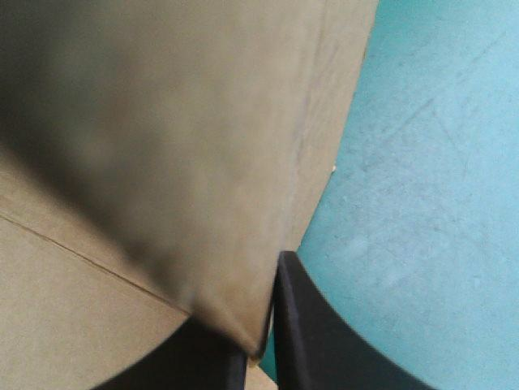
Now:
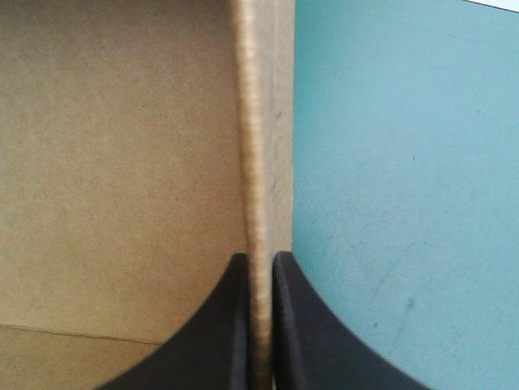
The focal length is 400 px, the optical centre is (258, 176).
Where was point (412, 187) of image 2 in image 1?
out of view
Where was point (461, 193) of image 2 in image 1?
out of view
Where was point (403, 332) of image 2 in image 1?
out of view
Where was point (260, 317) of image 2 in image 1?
moved
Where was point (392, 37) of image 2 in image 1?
out of view
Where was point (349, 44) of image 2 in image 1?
out of view
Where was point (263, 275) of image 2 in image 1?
moved
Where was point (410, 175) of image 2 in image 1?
out of view
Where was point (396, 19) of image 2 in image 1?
out of view
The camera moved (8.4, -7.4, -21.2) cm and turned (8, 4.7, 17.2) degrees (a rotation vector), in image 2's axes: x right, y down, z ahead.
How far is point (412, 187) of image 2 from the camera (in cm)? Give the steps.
Same point in image 1: out of view, so can't triangulate
Depth: about 41.1 cm
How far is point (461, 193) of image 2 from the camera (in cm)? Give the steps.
Same point in image 1: out of view, so can't triangulate
Depth: about 40.3 cm
